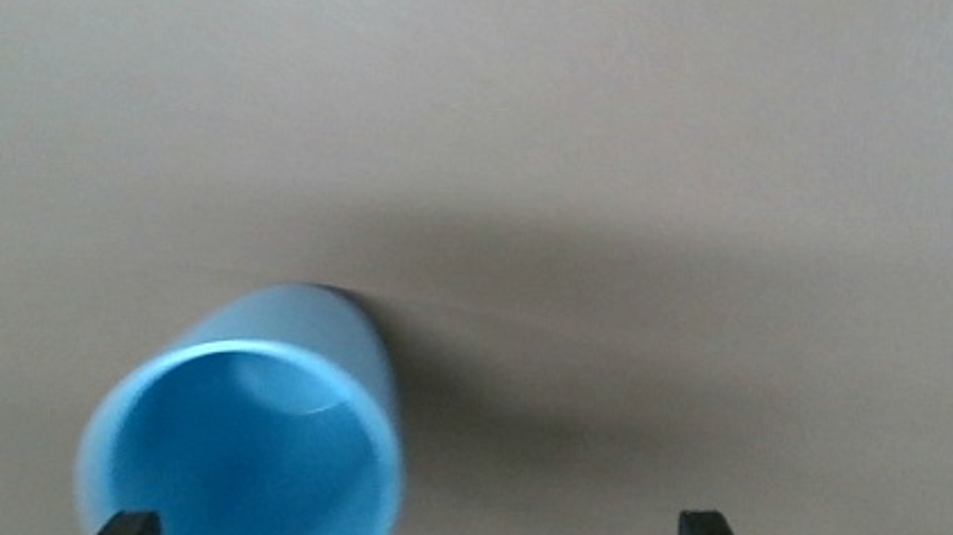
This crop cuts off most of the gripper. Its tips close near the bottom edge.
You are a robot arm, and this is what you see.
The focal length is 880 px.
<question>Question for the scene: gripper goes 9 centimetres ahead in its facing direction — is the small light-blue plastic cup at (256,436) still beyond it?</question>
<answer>Yes.</answer>
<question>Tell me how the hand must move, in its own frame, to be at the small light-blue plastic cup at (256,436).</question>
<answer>Left: 6.6 centimetres / down: 3.1 centimetres / forward: 13.3 centimetres.</answer>
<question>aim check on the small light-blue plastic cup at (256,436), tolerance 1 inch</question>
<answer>No.</answer>
